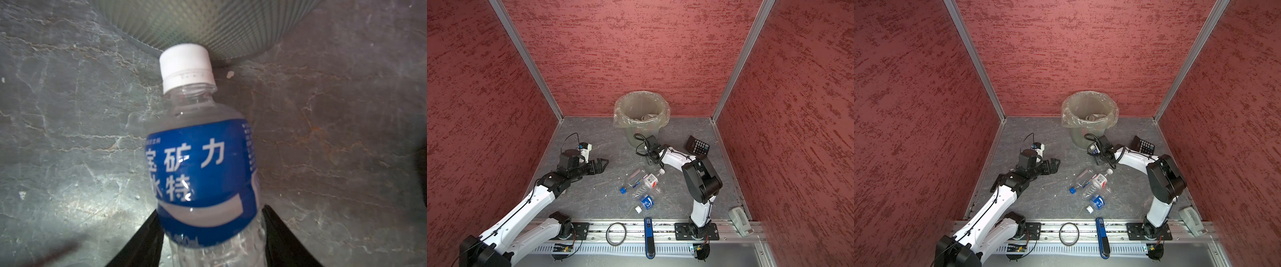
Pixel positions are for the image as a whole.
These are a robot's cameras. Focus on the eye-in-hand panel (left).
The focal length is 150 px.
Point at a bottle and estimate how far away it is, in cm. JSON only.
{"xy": [201, 162], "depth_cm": 6.2}
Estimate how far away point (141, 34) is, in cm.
9.7
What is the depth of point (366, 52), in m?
0.149
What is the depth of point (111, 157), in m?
0.119
